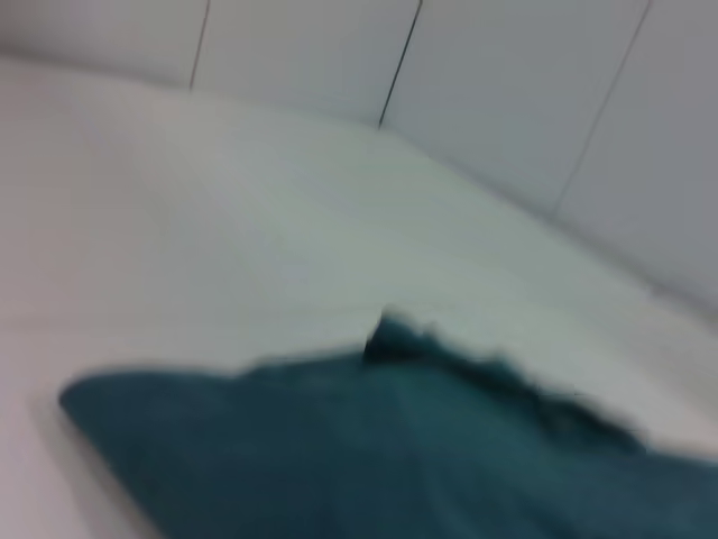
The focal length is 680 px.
How far from the camera would you say point 322,380 is? No need to be exact.
395 mm
For this photo, is point 46,199 or point 611,227 closer to the camera?
point 46,199
the depth at point 543,213? No need to be exact.
1023 mm
What distance is point 206,173 from the camera at? No need to be exact.
685 mm
Which is closer to where the photo was taken from, point 494,334 or point 129,272?
point 129,272
For the log: distance between point 611,227 and point 543,213? No need to be exact.
107 mm
